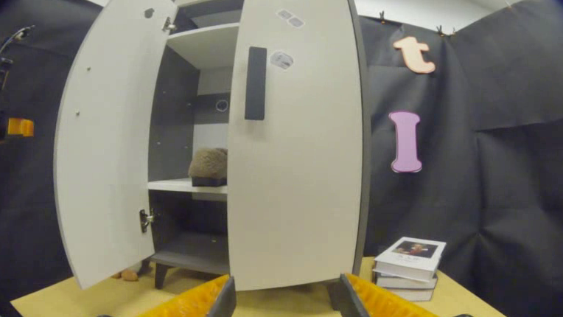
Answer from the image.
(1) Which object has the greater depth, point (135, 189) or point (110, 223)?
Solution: point (135, 189)
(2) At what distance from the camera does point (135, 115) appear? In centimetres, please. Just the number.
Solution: 45.4
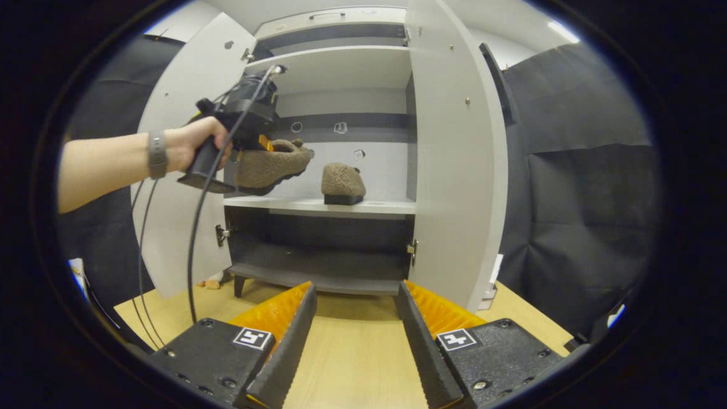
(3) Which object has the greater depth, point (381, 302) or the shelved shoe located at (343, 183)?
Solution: point (381, 302)
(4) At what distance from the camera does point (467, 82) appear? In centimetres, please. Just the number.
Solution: 14.3
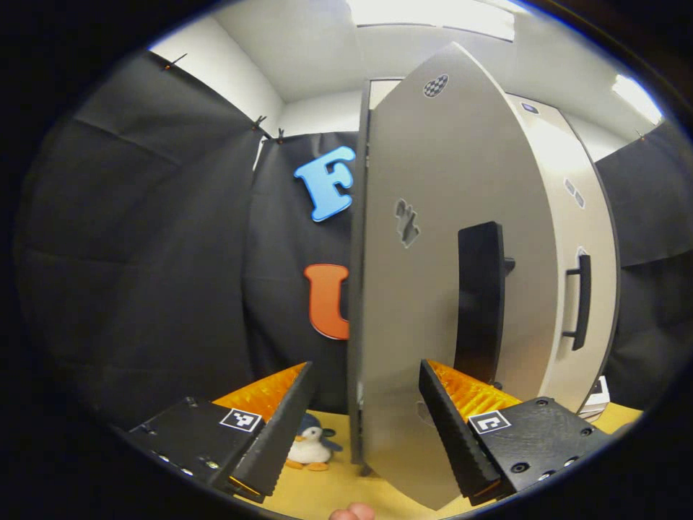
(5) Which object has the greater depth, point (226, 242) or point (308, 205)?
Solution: point (308, 205)
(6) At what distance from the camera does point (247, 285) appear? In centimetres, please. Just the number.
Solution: 74.6
